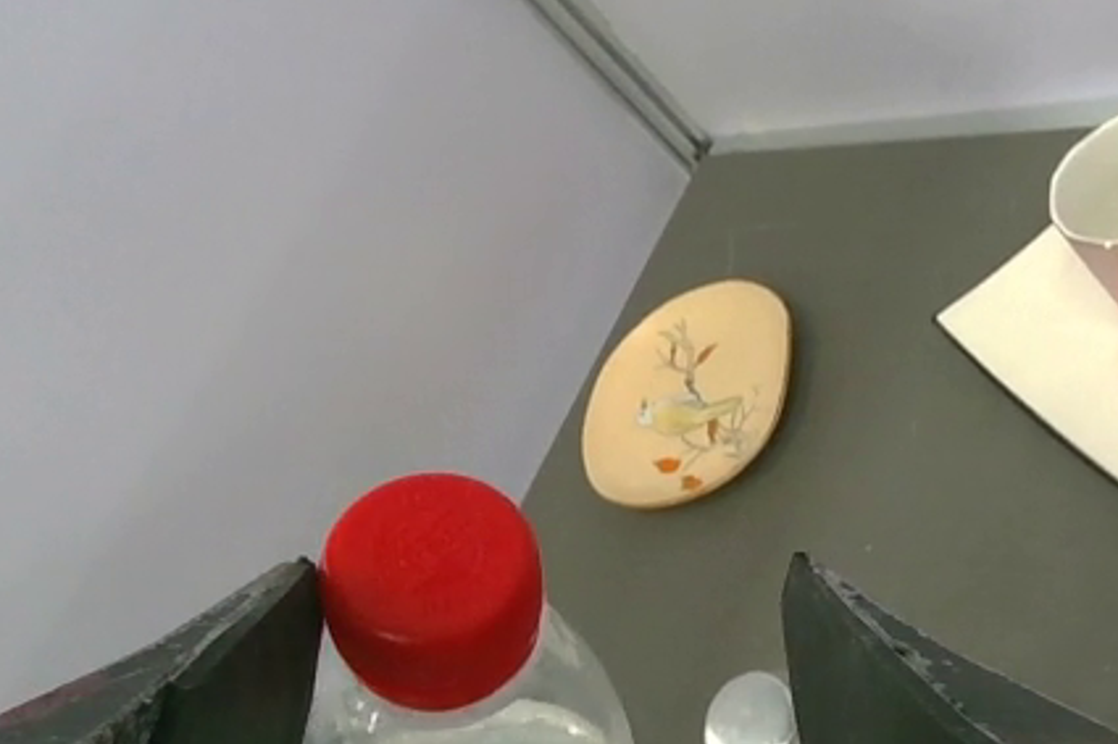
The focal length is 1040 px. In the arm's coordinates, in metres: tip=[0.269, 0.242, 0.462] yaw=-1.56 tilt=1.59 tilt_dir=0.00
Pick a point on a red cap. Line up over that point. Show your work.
Red cap: at (430, 563)
Going straight down, the gripper lands at: (552, 582)
Gap right in the picture ≈ -0.006 m
Gap up in the picture ≈ -0.003 m
Picture right, in the arm's axes = (cos(yaw), sin(yaw)) = (cos(-1.56), sin(-1.56)) = (0.011, -1.000)
Picture up, in the arm's axes = (-sin(yaw), cos(yaw)) = (1.000, 0.011)
Move = gap right · picture right + gap up · picture up = -0.006 · (0.011, -1.000) + (-0.003) · (1.000, 0.011) = (-0.003, 0.006) m
Goal = tip + move = (0.269, 0.242) + (-0.003, 0.006) = (0.266, 0.248) m
Length of the move = √((-0.003)² + 0.006²) = 0.007 m
Lined up already (within 0.02 m)? 0.007 < 0.02, so yes
